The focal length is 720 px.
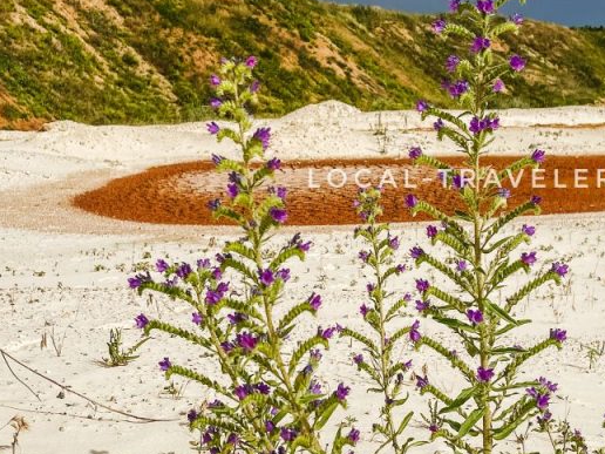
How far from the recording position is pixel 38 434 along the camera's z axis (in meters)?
4.87

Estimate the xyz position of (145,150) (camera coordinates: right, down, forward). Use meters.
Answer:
(-5.68, -2.80, 26.68)

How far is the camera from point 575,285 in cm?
874

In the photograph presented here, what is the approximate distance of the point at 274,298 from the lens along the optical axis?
8.61ft

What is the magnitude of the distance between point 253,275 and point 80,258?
30.2 ft

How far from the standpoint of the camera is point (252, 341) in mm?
2573

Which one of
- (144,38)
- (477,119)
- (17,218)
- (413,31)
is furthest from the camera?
(413,31)

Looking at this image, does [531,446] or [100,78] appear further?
[100,78]

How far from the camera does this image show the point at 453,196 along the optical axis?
54.9ft

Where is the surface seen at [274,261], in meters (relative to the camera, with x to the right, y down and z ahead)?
(-0.10, 0.13, 2.70)

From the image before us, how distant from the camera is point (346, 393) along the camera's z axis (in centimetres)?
273

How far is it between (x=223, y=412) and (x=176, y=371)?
0.85 feet

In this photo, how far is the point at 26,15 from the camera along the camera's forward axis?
3920cm

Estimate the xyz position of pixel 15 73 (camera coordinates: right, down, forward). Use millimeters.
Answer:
(-13617, -7347, 35190)

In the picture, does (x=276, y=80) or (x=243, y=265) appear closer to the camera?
(x=243, y=265)

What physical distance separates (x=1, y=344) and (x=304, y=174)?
16280 mm

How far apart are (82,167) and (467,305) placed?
2230cm

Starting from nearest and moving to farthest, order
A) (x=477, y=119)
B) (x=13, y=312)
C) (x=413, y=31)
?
(x=477, y=119) → (x=13, y=312) → (x=413, y=31)

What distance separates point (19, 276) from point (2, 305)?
1694 mm

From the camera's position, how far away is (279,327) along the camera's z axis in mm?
2820

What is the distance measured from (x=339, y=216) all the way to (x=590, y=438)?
1137 centimetres

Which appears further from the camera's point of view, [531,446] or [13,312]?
[13,312]

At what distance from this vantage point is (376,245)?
317 centimetres
